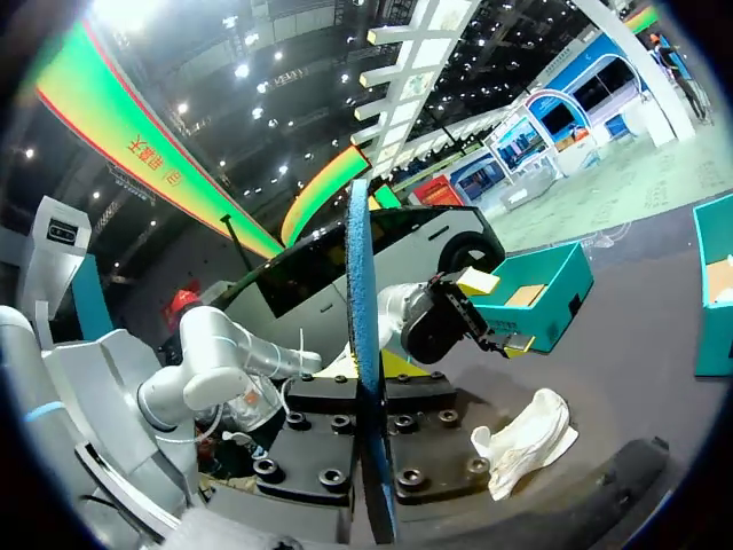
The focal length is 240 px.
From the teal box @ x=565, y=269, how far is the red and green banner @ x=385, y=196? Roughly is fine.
710 cm
